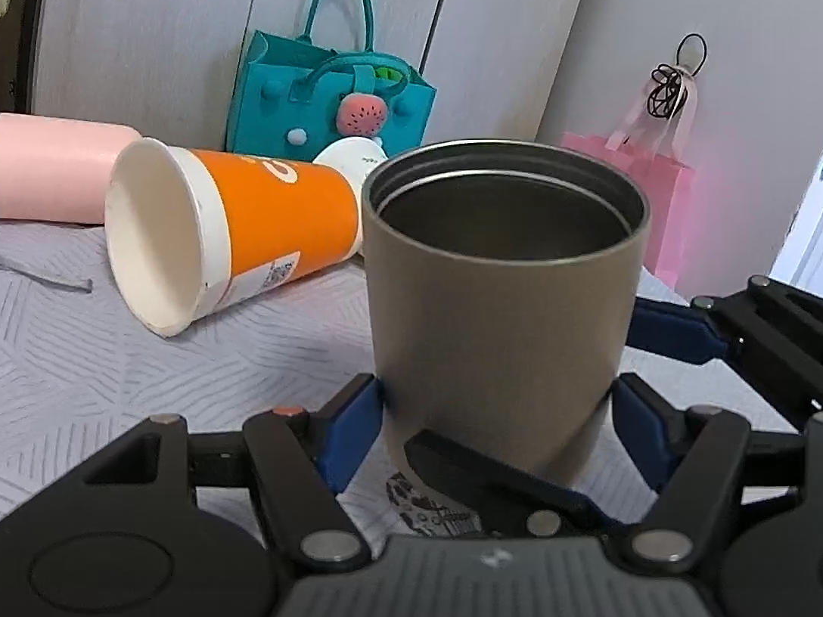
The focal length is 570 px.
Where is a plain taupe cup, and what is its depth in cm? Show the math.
Pixel: (529, 358)
Opposite edges: (370, 307), (631, 314)
Size in pixels = √((631 − 370)² + (314 − 307)²) = 261 px
Real size ≈ 6.3 cm
Distance = focal length × real size / size in pixels = 570 × 6.3 / 261 = 13.8 cm
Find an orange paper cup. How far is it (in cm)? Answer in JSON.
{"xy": [206, 232], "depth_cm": 21.0}
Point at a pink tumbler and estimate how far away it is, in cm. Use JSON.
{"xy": [29, 167], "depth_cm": 23.7}
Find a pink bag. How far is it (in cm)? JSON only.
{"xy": [635, 144], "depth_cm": 105.3}
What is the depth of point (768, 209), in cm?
86.0
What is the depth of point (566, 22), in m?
1.212
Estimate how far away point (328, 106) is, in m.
0.775
